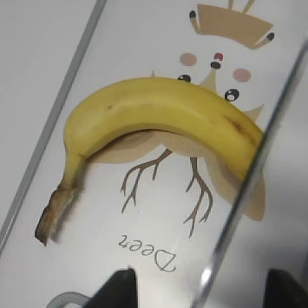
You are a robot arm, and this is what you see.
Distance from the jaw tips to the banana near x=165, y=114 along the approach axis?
About 18.7 cm.
